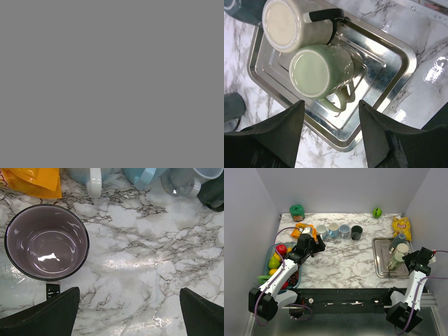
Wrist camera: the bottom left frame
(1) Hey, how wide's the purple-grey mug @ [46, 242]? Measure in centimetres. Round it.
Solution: 9
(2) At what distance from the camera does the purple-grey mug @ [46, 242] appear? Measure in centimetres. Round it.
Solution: 28
